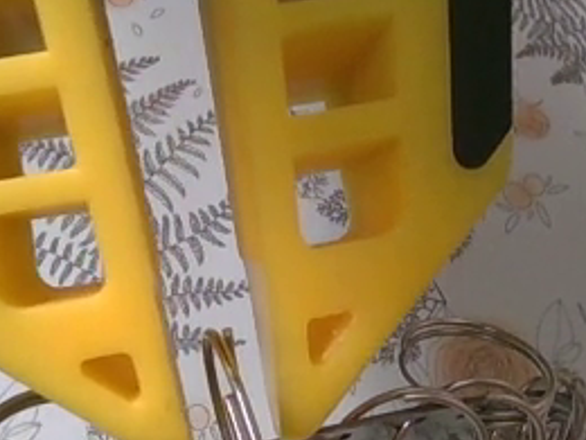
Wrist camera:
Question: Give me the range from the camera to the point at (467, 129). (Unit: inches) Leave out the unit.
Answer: 3.4

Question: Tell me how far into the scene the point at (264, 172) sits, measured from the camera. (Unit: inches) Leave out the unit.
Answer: 3.3

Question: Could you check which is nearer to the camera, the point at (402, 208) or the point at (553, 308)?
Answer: point at (402, 208)

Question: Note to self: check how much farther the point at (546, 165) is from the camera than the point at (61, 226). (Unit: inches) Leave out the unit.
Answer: 2.1

